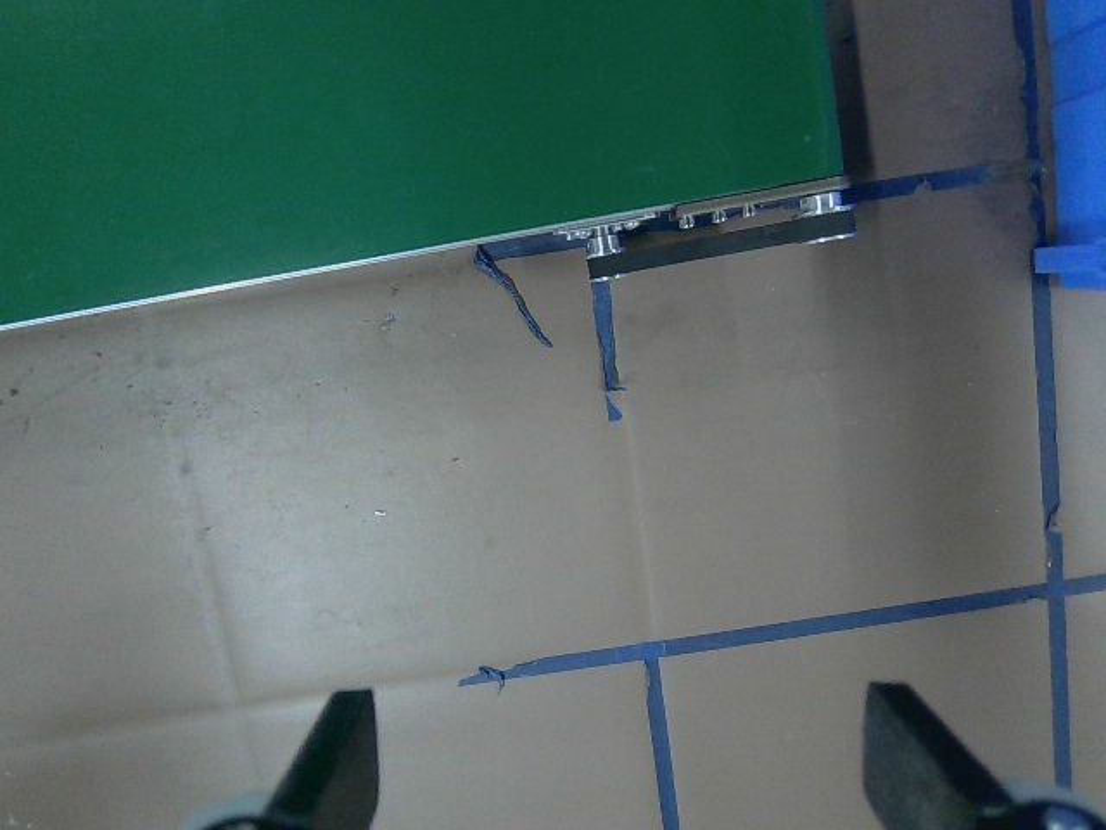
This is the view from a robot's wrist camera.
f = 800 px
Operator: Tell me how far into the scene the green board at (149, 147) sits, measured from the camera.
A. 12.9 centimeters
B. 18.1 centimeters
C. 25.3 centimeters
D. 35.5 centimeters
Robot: D
